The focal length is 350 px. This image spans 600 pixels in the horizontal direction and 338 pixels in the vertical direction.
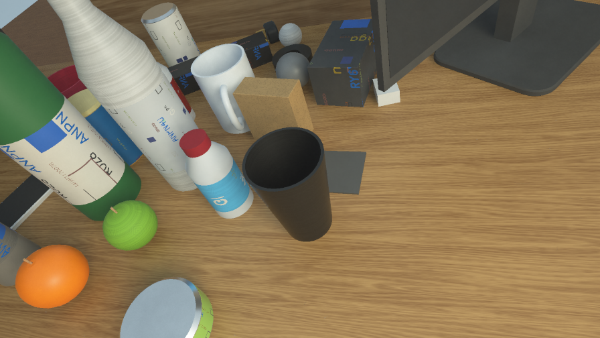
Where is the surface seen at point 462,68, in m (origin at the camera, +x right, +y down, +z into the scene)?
(0.229, -0.142, 0.494)

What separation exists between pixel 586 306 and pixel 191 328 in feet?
1.107

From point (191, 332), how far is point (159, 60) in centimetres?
62.2

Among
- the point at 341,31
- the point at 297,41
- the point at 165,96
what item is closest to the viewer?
the point at 165,96

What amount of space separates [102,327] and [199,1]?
0.823 m

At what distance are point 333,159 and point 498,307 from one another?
23.8 cm

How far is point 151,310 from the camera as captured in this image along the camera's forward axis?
34.1 centimetres

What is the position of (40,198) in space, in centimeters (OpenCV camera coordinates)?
(-40.0, 4.5, 54.0)

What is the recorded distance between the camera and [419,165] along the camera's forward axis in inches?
16.39

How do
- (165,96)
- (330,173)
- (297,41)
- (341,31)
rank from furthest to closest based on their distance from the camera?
(297,41)
(341,31)
(330,173)
(165,96)

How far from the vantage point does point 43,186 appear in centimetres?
55.6

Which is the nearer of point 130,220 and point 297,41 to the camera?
point 130,220

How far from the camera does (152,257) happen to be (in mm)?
426

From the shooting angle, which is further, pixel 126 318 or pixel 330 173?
pixel 330 173

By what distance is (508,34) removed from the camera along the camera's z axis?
498mm

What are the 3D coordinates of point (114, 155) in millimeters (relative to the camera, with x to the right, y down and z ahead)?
(-249, -18, 470)

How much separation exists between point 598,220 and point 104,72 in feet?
1.615

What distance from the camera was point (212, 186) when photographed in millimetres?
385

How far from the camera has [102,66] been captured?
34.1 centimetres

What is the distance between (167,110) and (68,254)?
0.197m

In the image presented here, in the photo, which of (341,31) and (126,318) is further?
(341,31)

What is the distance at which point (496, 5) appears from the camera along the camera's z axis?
1.867 feet

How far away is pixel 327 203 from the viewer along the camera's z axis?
358 millimetres
